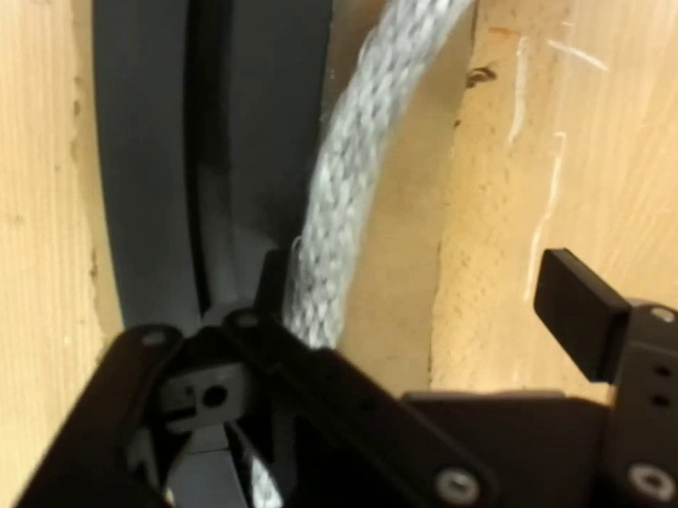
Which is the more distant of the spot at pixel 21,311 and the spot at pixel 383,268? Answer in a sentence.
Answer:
Looking at the spot at pixel 21,311 and the spot at pixel 383,268, the one further back is the spot at pixel 21,311.
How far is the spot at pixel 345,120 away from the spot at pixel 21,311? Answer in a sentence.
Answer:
As the crow flies, the spot at pixel 345,120 to the spot at pixel 21,311 is 194 mm.
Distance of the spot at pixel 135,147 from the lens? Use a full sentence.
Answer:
The camera's distance to the spot at pixel 135,147 comes out to 149 mm.
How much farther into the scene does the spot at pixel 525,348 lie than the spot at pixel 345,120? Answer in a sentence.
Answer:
The range offset of the spot at pixel 525,348 beyond the spot at pixel 345,120 is 107 mm.
